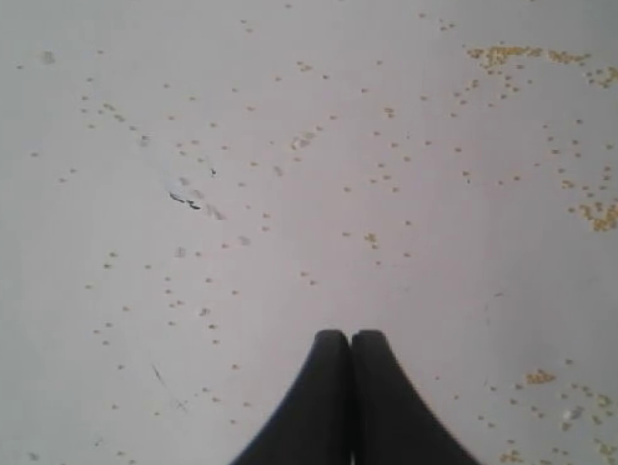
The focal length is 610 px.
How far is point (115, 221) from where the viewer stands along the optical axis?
25.8 cm

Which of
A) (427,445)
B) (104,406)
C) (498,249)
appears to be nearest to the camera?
(427,445)

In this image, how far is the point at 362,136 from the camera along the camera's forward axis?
245 millimetres

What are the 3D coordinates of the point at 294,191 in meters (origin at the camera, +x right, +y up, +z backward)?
(-0.006, 0.016, -0.248)

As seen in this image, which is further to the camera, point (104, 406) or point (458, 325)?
point (104, 406)

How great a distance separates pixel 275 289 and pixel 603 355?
0.126m

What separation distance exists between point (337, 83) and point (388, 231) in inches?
2.52

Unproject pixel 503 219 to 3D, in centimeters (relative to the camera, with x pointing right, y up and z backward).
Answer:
(7.5, 0.5, -23.4)

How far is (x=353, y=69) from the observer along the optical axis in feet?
0.811

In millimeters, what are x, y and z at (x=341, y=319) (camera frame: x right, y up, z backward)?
(13, -34, -241)

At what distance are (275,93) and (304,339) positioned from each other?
0.100m

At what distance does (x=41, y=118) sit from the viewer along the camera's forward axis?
267mm

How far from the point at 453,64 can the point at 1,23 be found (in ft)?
0.638

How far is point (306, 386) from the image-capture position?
0.094 meters

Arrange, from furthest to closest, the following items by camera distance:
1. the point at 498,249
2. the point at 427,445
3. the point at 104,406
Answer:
the point at 104,406, the point at 498,249, the point at 427,445

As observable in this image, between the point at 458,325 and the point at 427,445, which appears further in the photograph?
the point at 458,325

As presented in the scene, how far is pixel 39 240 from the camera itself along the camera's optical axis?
0.863 feet

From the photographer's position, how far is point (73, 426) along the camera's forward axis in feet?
0.840

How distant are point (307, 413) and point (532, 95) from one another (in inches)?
7.46

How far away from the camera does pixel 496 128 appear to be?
23.7cm

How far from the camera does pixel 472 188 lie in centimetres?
23.7

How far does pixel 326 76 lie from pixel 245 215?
0.066 metres

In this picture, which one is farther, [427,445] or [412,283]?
[412,283]
